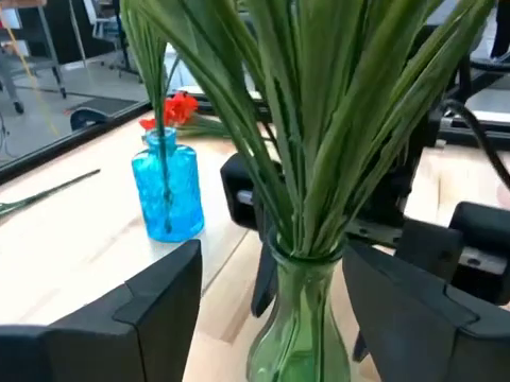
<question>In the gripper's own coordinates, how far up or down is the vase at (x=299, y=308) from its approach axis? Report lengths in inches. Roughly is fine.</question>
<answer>2in down</answer>
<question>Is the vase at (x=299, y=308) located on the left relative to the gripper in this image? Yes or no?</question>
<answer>no</answer>
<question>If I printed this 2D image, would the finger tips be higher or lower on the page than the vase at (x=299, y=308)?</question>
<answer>higher</answer>
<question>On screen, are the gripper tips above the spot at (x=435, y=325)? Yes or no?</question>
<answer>yes</answer>
